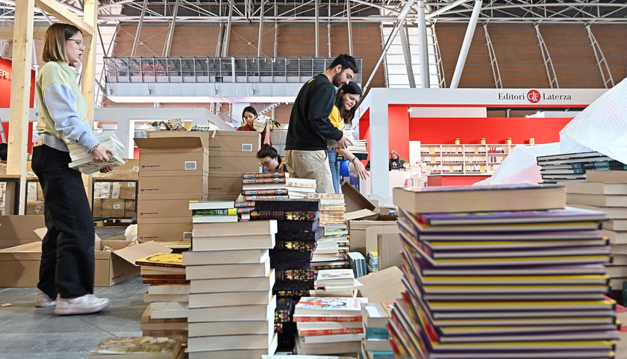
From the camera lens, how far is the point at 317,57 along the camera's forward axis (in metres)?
11.9

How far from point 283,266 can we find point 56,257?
1.30m

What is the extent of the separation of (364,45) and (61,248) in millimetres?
16092

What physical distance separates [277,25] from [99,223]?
1191cm

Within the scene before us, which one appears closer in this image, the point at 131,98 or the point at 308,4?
the point at 131,98

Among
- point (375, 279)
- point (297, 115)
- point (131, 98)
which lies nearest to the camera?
point (375, 279)

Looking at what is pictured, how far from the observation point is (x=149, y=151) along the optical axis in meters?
3.15

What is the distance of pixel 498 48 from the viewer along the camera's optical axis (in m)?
16.5

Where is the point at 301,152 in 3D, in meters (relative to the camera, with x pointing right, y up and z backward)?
(-0.07, 0.17, -2.63)

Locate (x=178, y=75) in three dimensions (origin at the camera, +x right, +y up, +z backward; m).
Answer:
(-4.02, 3.12, -12.24)

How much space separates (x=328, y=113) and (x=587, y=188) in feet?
4.79

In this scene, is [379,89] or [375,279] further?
[379,89]

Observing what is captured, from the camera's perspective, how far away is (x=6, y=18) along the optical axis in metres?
15.4

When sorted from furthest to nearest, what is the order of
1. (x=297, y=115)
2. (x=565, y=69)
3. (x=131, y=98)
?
1. (x=565, y=69)
2. (x=131, y=98)
3. (x=297, y=115)

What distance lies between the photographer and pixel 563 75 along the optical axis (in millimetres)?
16172

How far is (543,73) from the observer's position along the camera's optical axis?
16.2 m

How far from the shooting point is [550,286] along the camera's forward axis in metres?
0.65

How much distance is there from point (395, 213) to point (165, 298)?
261cm

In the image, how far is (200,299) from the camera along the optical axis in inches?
51.6

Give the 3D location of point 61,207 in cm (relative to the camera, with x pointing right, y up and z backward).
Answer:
(-121, -13, -197)

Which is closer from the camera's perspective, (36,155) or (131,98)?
(36,155)

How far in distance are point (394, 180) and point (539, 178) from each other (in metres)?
6.72

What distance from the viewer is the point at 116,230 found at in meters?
6.11
